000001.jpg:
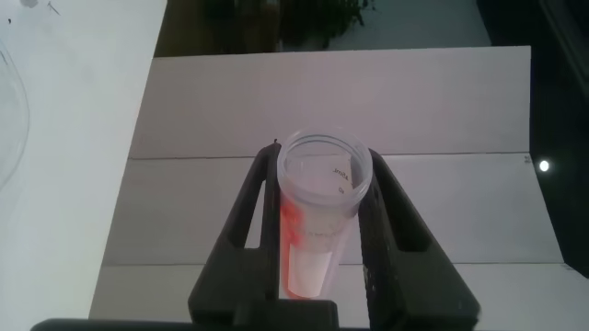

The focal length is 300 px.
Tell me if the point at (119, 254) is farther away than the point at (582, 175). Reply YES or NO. NO.
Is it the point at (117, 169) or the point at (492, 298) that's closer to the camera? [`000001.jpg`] point at (117, 169)
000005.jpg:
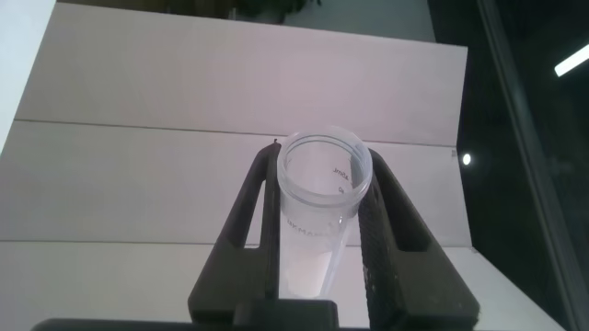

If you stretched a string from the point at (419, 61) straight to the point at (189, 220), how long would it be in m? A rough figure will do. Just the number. 1.08
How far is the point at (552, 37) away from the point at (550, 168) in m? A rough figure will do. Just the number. 1.27
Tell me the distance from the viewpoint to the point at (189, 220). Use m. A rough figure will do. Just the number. 0.97
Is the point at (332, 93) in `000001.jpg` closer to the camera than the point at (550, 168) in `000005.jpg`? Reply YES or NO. YES.
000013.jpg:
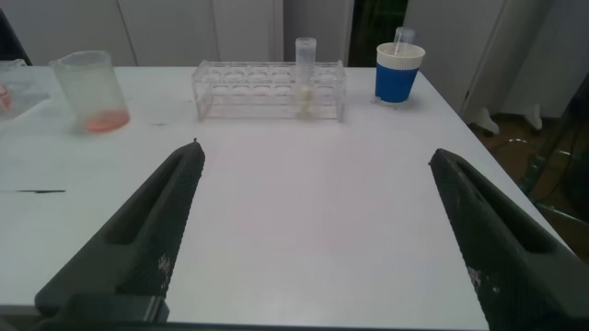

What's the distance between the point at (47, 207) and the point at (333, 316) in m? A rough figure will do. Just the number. 0.34
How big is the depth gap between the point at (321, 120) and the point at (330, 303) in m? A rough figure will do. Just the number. 0.23
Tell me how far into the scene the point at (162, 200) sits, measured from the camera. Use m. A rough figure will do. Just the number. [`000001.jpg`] 1.08
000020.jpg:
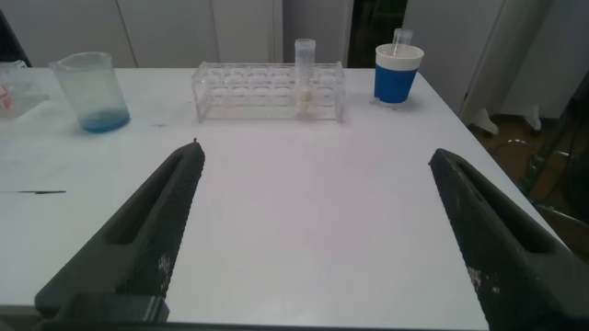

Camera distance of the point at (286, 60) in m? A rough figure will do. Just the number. 1.23
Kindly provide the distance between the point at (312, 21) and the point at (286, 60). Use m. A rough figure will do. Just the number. 0.18
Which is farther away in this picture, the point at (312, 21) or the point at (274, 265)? point at (312, 21)
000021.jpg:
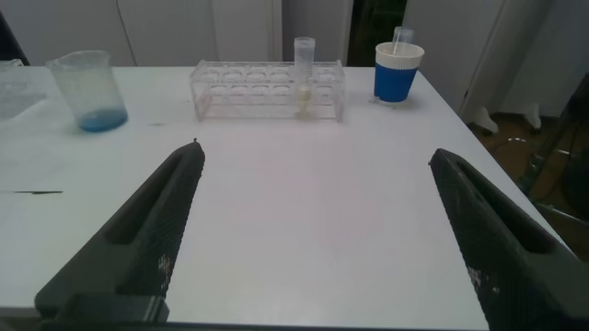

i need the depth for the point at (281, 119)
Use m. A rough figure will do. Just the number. 0.49
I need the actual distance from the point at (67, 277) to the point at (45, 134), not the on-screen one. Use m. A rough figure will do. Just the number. 0.52
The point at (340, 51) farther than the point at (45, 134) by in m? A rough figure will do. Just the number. 0.73
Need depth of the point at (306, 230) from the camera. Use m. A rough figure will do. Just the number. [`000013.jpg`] 0.31
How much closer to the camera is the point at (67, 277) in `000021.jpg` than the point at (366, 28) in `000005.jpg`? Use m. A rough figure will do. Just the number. 3.47
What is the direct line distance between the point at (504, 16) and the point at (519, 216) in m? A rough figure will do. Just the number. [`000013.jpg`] 1.65
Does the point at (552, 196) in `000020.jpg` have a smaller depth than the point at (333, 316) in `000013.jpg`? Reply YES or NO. NO.
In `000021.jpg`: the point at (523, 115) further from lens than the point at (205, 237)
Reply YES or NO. YES.
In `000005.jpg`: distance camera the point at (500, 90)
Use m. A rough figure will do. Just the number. 3.05
